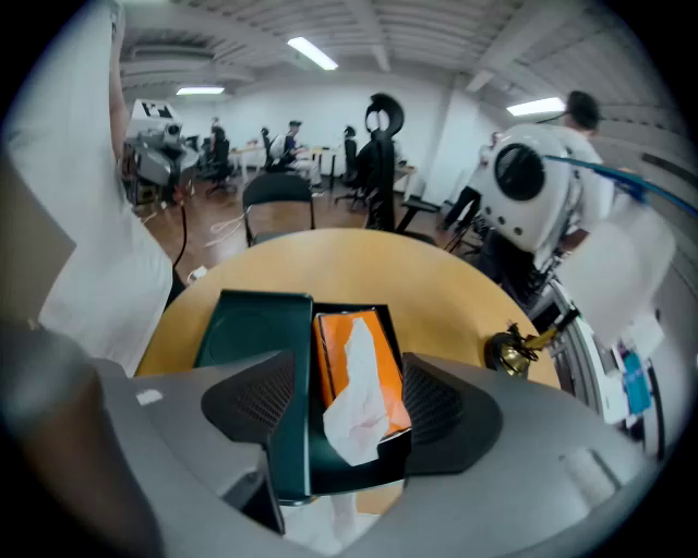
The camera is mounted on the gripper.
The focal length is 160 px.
The depth gap between the point at column 386, row 316 and the farther point at column 455, row 157 is 221.8 centimeters.
The estimated depth of the point at column 357, row 269 from the camera is 40.0 centimeters.
Of the point at column 280, row 181 and the point at column 458, row 176, the one farther from the camera is the point at column 458, row 176.
From where the picture was taken, the point at column 440, row 301 is about 36.0 centimeters away.
The picture puts the point at column 461, row 157 at a depth of 248.8 centimeters.
Measured in 3D, the distance from the point at column 357, row 269 to the point at column 461, row 157 is 384.7 centimeters.
